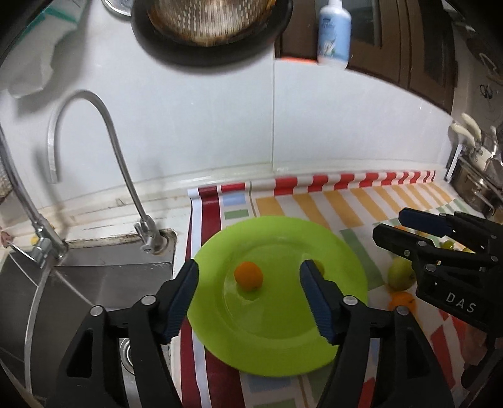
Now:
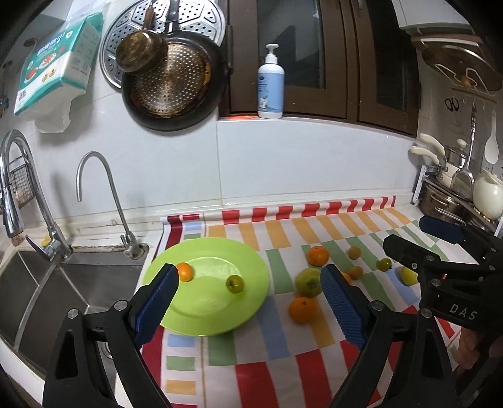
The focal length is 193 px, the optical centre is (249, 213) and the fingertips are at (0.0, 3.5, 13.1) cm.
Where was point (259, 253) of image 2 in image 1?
[336, 234]
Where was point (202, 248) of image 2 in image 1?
[262, 233]
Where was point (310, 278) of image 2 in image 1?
[411, 270]
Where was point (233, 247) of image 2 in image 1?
[305, 228]
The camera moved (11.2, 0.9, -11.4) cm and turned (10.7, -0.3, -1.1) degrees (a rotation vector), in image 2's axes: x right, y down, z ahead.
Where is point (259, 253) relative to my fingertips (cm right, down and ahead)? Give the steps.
Match in image 1: (336, 234)
Lens distortion: small
Corrected for the turn = (336, 234) rotated by (-10.7, 0.3, 1.1) degrees = (340, 274)
Disparity in x = 340 - 259 = 81 px
Pixels from centre = 340 - 249 = 91 px
Depth = (focal length * move right - pixels from centre * move ahead) / disparity = (193 * 11.2 - 91 * (-11.4)) / 81 = (2161.6 - (-1037.4)) / 81 = 3199 / 81 = 39.5 cm
Right of the camera ~ 2.2 cm
Down from the camera ~ 8.3 cm
From the fingertips = (right, down, depth) - fingertips = (2.2, 8.3, 39.5) - (0.0, 3.5, 13.1) = (2.2, 4.8, 26.4) cm
If I closed now, would that point be between the fingertips? no
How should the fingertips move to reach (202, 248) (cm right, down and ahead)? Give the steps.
Match in image 1: (262, 233)
Lens distortion: small
Corrected for the turn = (262, 233) rotated by (-10.7, 0.3, 1.1) degrees = (263, 271)
Disparity in x = 263 - 202 = 61 px
Pixels from centre = 263 - 249 = 14 px
Depth = (focal length * move right - pixels from centre * move ahead) / disparity = (193 * 11.2 - 14 * (-11.4)) / 61 = (2161.6 - (-159.6)) / 61 = 2321.2 / 61 = 38.1 cm
Right of the camera ~ -9.4 cm
Down from the camera ~ 7.2 cm
From the fingertips = (right, down, depth) - fingertips = (-9.4, 7.2, 38.1) - (0.0, 3.5, 13.1) = (-9.4, 3.7, 25.0) cm
If I closed now, would that point be between the fingertips? no
